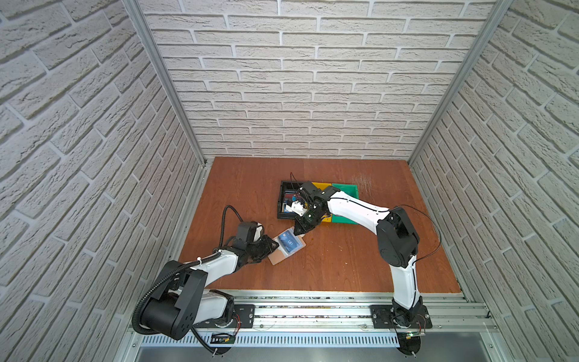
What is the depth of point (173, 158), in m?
0.986
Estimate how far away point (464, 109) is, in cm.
89.6
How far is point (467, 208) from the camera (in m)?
0.873
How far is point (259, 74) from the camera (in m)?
0.912
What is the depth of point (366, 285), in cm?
82.9
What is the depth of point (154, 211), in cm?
85.2
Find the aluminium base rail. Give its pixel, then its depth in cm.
(273, 314), 77.0 cm
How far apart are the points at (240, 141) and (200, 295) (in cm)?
86.8
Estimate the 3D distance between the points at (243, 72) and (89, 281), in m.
0.855
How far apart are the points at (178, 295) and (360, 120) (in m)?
1.009
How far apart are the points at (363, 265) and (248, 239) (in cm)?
47.3
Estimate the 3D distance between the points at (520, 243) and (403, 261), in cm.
43.9
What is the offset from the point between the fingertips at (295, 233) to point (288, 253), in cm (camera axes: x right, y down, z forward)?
-2.8, 8.4, 1.1
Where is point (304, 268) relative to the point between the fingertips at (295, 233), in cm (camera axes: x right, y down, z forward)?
3.6, 13.3, -1.7
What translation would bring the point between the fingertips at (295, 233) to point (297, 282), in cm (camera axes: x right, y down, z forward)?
0.6, 17.4, -5.1
